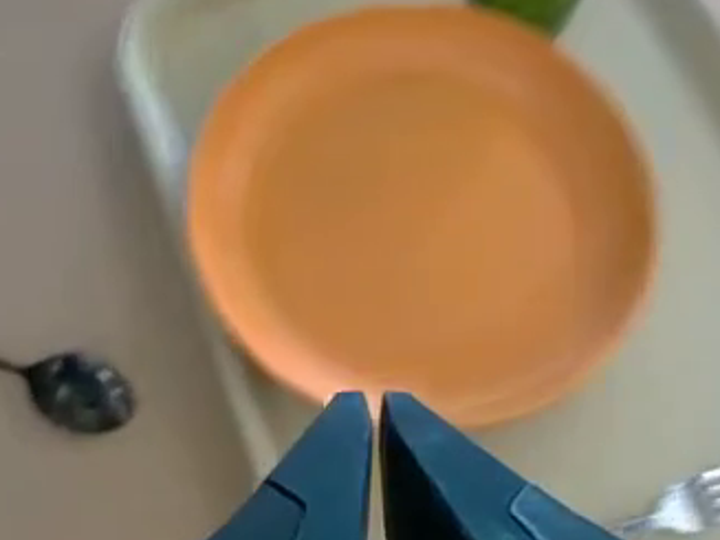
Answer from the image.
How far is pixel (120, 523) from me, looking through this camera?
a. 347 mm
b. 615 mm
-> a
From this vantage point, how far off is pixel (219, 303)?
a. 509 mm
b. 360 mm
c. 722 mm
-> b
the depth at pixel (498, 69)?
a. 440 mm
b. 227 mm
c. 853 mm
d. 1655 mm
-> a
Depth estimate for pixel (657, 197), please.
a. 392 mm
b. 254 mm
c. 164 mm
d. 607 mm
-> a
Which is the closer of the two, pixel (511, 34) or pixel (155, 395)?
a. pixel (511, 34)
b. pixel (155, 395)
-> b
